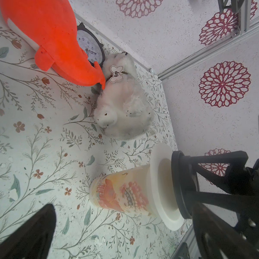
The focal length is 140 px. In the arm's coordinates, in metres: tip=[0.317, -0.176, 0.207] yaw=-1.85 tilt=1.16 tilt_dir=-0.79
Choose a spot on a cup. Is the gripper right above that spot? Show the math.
Cup: at (121, 195)
Going straight down, the gripper lands at: (25, 207)
Offset right in the picture ≈ 0.112 m
Offset up in the picture ≈ 0.016 m
Picture right, in the arm's axes = (cos(yaw), sin(yaw)) = (cos(-1.85), sin(-1.85)) = (-0.276, -0.961)
Picture up, in the arm's axes = (-sin(yaw), cos(yaw)) = (0.961, -0.276)
Move = offset right * picture right + offset up * picture up = 0.112 * (-0.276, -0.961) + 0.016 * (0.961, -0.276) = (-0.016, -0.112) m
Goal = tip + move = (0.317, -0.176) + (-0.016, -0.112) = (0.301, -0.288) m
Distance to move = sqrt((-0.016)^2 + (-0.112)^2) = 0.113 m
Lined up (within 0.02 m)? 0.113 >= 0.02, so no
